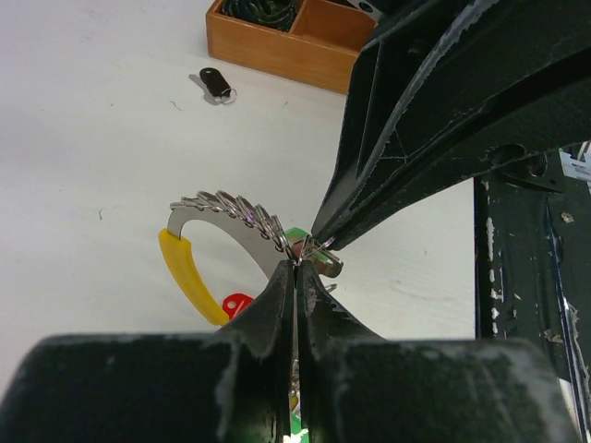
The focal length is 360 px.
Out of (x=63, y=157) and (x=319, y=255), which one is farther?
(x=63, y=157)

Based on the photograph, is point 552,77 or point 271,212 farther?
point 271,212

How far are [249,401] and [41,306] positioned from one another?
10.26 inches

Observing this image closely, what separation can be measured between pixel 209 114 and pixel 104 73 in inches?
4.70

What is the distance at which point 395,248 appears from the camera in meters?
0.303

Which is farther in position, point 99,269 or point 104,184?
point 104,184

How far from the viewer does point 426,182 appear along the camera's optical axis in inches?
4.50

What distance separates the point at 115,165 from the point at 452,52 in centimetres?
29.8

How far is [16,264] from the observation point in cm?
25.1

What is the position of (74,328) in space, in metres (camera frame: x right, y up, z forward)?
(-0.150, -0.071, 0.235)

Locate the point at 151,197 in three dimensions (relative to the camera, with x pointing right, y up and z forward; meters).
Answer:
(-0.123, 0.019, 0.295)

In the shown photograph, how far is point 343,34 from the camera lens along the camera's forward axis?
0.429 metres

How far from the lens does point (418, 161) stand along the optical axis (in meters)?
0.110

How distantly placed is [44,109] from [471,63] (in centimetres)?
37.5

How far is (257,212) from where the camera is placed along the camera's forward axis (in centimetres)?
15.0

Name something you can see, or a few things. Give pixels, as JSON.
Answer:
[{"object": "keyring", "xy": [235, 227]}]

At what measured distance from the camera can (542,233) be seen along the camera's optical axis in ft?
1.086

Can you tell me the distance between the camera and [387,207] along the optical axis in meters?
0.127
